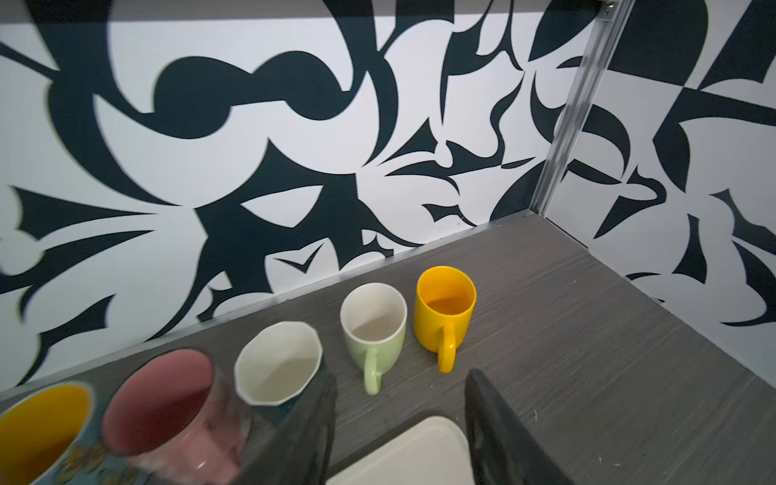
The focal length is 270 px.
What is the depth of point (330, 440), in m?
0.086
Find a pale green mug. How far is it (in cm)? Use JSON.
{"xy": [373, 312], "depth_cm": 37.3}
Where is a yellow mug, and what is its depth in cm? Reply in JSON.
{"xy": [445, 300], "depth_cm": 42.1}
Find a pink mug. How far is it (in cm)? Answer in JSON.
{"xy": [195, 418], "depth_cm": 23.4}
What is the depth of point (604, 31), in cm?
49.0
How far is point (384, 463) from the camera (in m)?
0.307
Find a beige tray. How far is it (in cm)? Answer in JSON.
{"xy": [424, 457], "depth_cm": 31.2}
